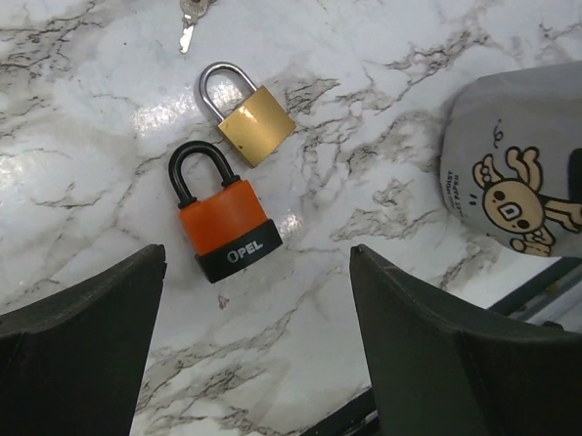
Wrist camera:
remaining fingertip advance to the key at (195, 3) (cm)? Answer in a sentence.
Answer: Ignoring sideways offset, the key at (195, 3) is ahead of the fingertips along the tool axis by 13.7 cm.
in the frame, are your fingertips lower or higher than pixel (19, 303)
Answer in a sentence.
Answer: The fingertips are higher in the frame.
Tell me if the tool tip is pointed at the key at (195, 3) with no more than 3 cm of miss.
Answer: no
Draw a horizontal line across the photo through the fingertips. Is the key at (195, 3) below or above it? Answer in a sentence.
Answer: In the photo, the key at (195, 3) is above the fingertips.
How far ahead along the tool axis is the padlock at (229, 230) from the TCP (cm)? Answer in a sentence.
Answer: Depth-wise, along the approach, the padlock at (229, 230) lies in front of the fingers by 3.8 cm.
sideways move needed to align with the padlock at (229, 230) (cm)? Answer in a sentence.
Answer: With respect to the gripper tips, the lateral displacement of the padlock at (229, 230) is 1.6 cm left.
